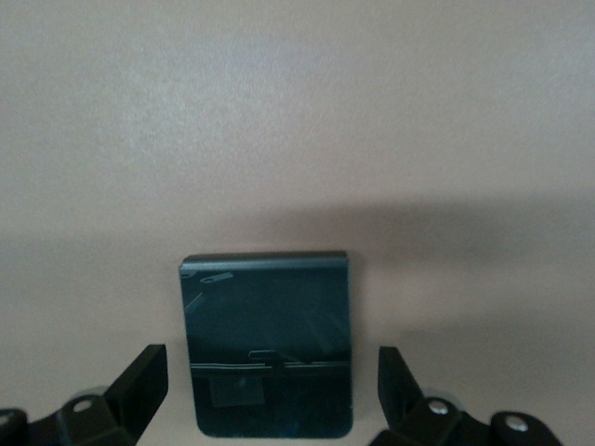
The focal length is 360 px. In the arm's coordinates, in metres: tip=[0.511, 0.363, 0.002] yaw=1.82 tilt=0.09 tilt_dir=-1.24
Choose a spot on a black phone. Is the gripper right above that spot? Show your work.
Black phone: pixel (268, 345)
Where the gripper would land: (276, 355)
Error right in the picture: about -0.002 m
Error up in the picture: about 0.007 m
Picture right, in the arm's axes = (cos(yaw), sin(yaw)) = (cos(1.82), sin(1.82)) = (-0.247, 0.969)
Picture up, in the arm's axes = (-sin(yaw), cos(yaw)) = (-0.969, -0.247)
Move = error right * picture right + error up * picture up = -0.002 * (-0.247, 0.969) + 0.007 * (-0.969, -0.247) = (-0.006, -0.004) m
Goal = tip + move = (0.511, 0.363) + (-0.006, -0.004) = (0.505, 0.359) m
Length of the move = sqrt((-0.006)^2 + (-0.004)^2) = 0.007 m
Lined up (within 0.02 m)? 0.007 < 0.02, so yes
